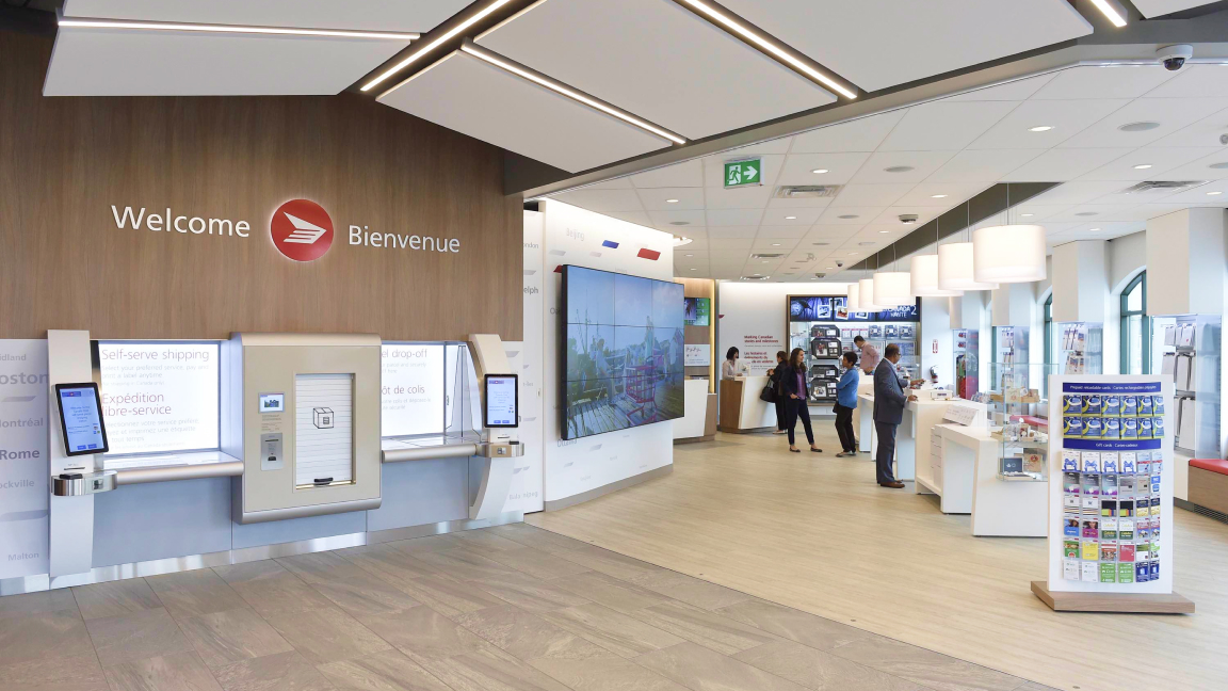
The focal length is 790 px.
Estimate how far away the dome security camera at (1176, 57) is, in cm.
360.9
